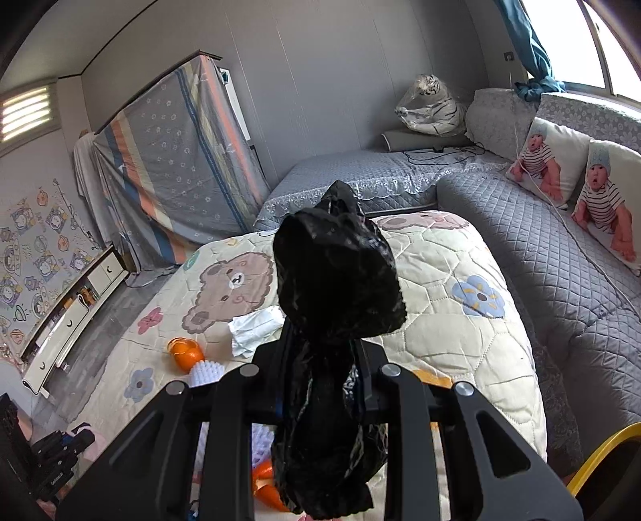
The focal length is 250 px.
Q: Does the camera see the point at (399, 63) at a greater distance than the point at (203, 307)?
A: yes
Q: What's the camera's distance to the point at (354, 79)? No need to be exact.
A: 1.6 m
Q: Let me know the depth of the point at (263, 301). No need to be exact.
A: 0.4 m
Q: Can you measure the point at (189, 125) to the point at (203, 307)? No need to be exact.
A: 1.7 m
